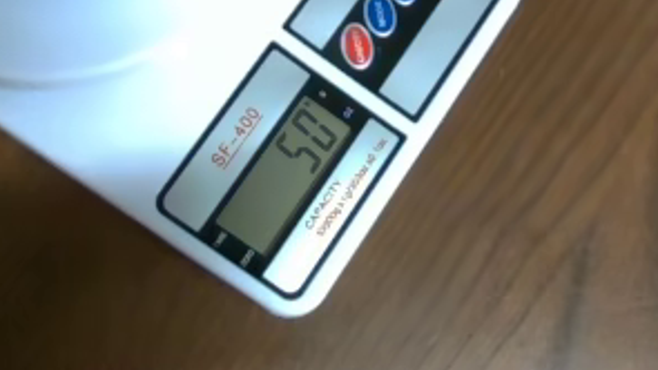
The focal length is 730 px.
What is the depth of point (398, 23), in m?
0.249
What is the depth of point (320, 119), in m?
0.240
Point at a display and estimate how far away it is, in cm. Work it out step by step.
Pixel: (300, 154)
Opposite edges: (240, 238), (329, 113)
Apparent span = sqrt((329 - 240)^2 + (238 - 113)^2) = 153 px
Real span: about 5.1 cm
Distance = focal length * real span / apparent span = 730 * 5.1 / 153 = 24.3 cm
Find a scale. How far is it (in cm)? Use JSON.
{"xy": [230, 76], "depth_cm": 23.6}
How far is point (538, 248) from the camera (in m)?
0.256
